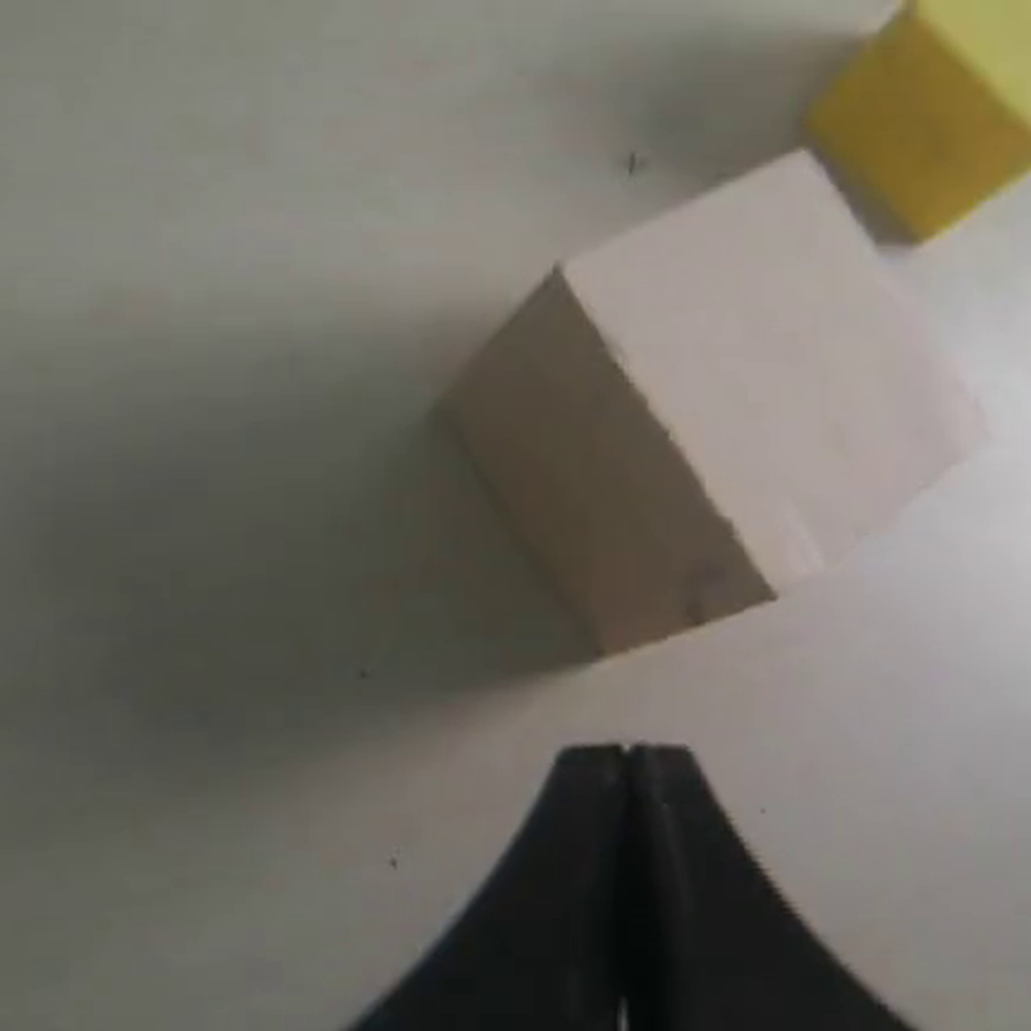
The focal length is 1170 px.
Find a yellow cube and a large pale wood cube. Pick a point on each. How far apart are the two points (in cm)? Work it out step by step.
Yellow cube: at (967, 89), depth ≈ 31.4 cm
Large pale wood cube: at (716, 400), depth ≈ 20.6 cm
Difference across the image ≈ 11.9 cm
Depth difference = 31.4 − 20.6 = 10.8 cm
Total distance = √(difference across the image² + depth difference²) = √(11.9² + 10.8²) = 16.1 cm
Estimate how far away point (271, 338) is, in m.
0.277
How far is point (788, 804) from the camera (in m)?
0.304
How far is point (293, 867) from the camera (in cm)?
24.7
